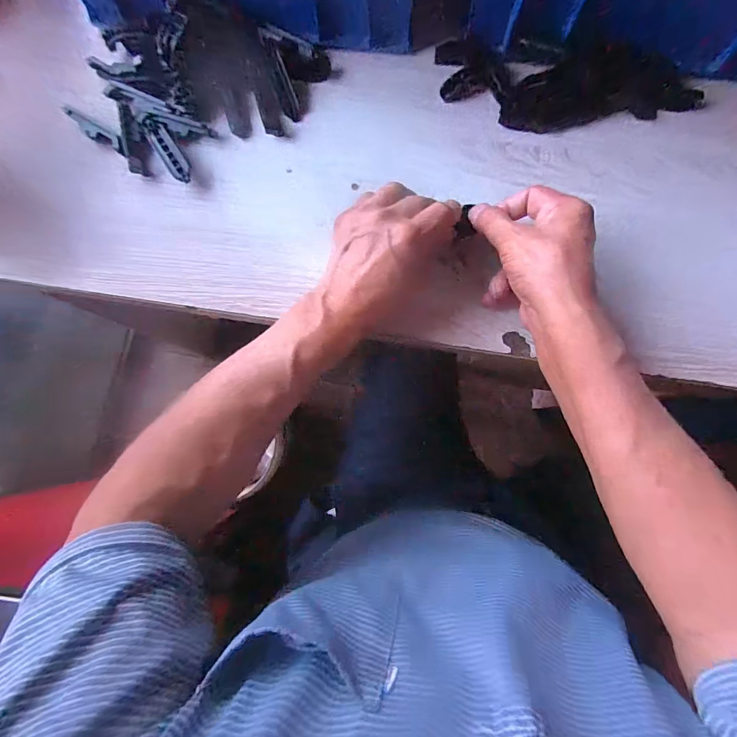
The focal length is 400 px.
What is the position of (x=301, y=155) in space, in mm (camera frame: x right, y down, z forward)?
(-65, -205, 386)

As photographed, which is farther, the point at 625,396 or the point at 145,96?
the point at 145,96

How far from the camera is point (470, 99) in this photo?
1.262 feet

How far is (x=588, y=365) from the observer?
26.2cm

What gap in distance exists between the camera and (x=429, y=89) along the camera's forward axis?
1.275ft

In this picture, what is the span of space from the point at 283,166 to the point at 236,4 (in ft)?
0.470

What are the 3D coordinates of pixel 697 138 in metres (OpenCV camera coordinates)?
(0.321, -0.224, 0.390)

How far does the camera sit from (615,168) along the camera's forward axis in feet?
1.260

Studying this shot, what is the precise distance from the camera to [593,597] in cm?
29.2

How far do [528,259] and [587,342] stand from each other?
0.071 meters

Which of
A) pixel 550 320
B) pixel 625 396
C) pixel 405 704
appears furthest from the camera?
pixel 550 320

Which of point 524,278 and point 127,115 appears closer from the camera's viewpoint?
point 524,278

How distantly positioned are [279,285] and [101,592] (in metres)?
0.262

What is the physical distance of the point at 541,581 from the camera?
11.77 inches

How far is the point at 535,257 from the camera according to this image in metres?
0.280

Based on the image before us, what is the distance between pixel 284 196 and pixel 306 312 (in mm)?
142

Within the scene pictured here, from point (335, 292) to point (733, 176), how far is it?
1.293 feet

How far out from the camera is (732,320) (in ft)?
1.170

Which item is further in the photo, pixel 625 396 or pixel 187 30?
pixel 187 30

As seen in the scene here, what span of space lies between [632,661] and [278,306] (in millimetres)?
359

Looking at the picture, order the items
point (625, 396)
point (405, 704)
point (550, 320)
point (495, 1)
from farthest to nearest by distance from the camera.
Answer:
point (495, 1), point (550, 320), point (625, 396), point (405, 704)

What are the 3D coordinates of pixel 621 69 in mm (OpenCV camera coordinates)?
(229, -271, 362)

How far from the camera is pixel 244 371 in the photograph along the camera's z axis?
0.300 metres
